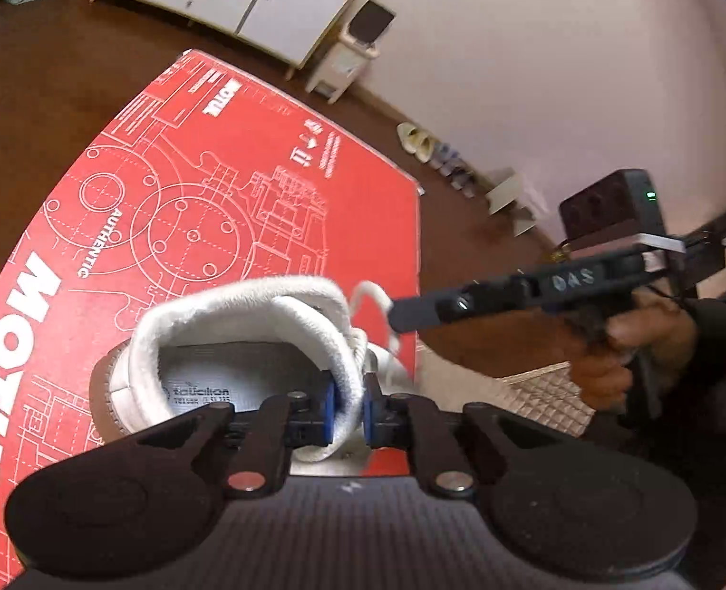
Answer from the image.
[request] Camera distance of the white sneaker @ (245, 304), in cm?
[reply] around 15.0 cm
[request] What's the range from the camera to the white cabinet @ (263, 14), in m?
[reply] around 1.217 m
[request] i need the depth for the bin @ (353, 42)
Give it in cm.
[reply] around 137.6 cm
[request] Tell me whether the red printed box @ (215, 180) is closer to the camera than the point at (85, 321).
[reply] nope
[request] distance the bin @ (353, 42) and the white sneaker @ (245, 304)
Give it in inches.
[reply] around 67.7 in
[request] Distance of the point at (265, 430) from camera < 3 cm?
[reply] nope
